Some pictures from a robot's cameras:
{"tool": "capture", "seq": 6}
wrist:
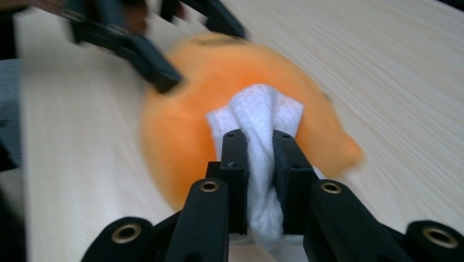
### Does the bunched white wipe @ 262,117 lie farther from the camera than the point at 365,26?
No

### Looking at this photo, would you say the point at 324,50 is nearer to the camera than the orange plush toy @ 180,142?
No

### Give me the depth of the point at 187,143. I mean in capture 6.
0.103 metres

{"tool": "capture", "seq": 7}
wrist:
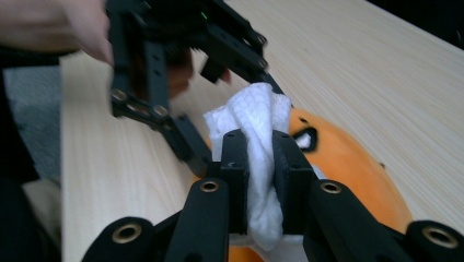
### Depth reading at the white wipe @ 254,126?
0.100 metres

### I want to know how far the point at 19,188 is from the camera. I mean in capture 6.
0.266 metres

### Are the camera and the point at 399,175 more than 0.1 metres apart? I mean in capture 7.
Yes

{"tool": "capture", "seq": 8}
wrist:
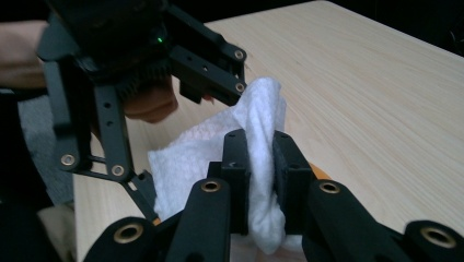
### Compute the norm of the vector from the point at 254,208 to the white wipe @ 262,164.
0.016 metres

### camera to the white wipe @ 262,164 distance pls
0.087 metres

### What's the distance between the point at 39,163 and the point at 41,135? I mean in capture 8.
0.185 metres

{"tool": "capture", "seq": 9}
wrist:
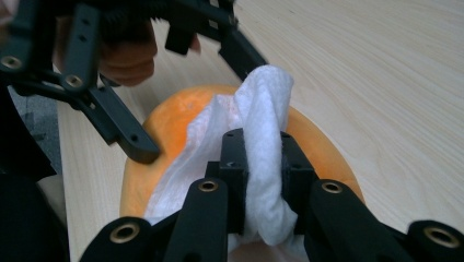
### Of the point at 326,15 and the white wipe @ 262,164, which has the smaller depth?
The white wipe @ 262,164

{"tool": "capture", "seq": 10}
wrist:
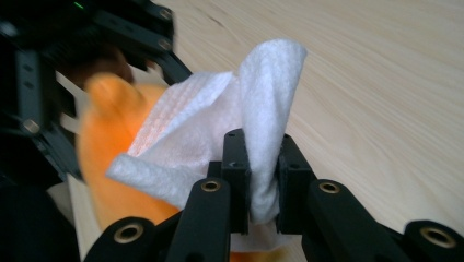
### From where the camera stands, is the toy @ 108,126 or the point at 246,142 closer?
The point at 246,142

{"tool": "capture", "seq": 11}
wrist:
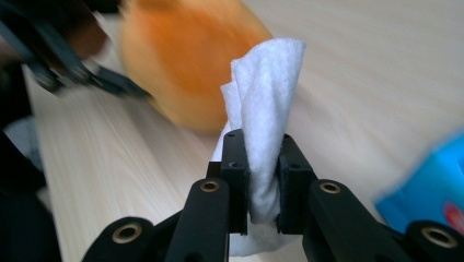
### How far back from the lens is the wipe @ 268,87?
0.088 metres

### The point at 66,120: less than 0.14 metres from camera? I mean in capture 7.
No

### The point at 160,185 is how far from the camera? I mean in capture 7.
0.210 metres

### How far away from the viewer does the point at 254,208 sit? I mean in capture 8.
0.079 metres

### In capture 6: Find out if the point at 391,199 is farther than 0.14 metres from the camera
Yes

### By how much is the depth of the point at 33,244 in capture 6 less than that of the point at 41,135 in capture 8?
1.018 metres

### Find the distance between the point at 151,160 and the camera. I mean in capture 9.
0.102 metres

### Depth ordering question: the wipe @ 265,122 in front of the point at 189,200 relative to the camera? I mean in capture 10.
No

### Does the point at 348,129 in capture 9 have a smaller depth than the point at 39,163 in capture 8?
Yes

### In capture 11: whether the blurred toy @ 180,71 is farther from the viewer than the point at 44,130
No

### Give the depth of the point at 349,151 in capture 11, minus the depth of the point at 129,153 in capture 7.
-0.046 metres

